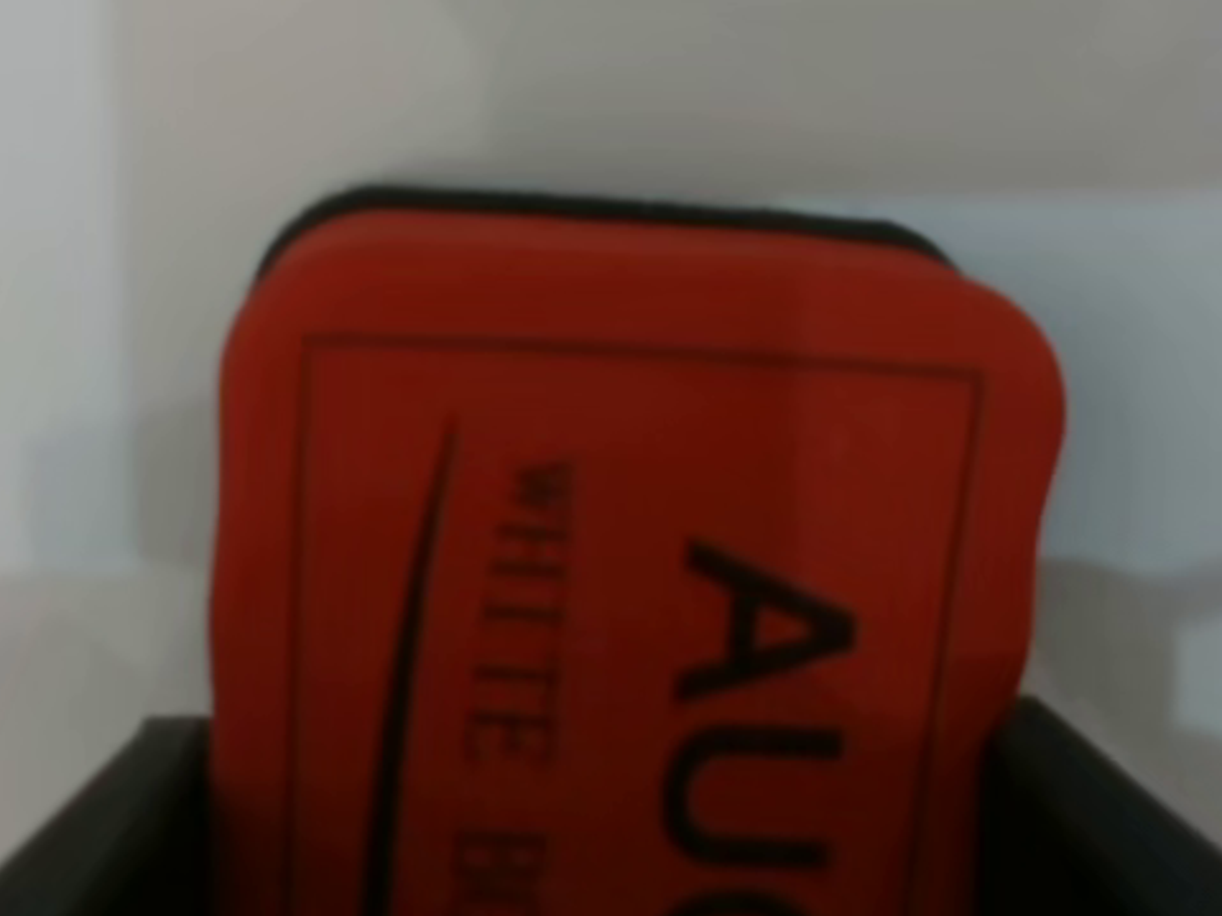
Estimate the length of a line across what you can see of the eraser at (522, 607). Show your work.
Physical span ≈ 5.8 cm
Edge pixels: (210, 592), (1030, 634)
Span in pixels = sqrt((1030 - 210)^2 + (634 - 592)^2) = 821 px
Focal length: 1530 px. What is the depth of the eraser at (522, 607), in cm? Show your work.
Distance = focal length * physical span / span in pixels = 1530 * 5.8 / 821 = 10.8 cm
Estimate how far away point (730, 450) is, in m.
0.105
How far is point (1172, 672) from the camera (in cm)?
13.7
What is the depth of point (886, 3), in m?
0.118
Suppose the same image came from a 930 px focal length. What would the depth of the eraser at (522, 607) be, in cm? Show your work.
Distance = focal length * physical span / span in pixels = 930 * 5.8 / 821 = 6.6 cm
